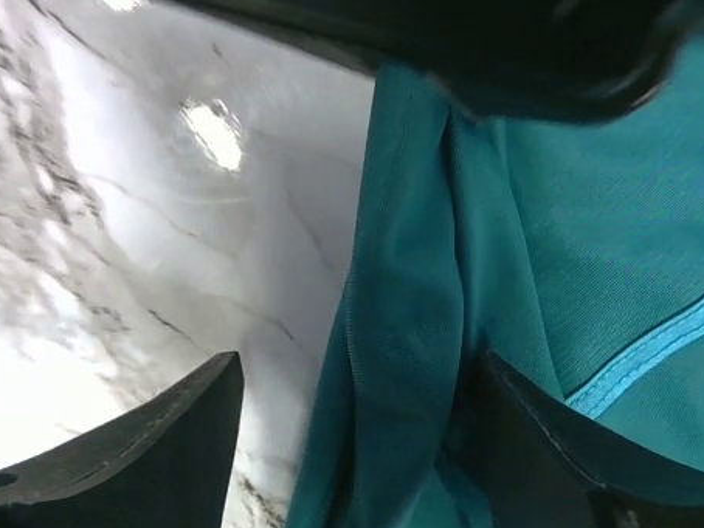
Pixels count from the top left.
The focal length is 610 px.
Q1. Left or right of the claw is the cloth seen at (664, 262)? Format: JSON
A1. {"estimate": "right"}

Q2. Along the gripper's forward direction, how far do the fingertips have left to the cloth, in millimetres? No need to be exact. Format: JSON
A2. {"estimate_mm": 18}

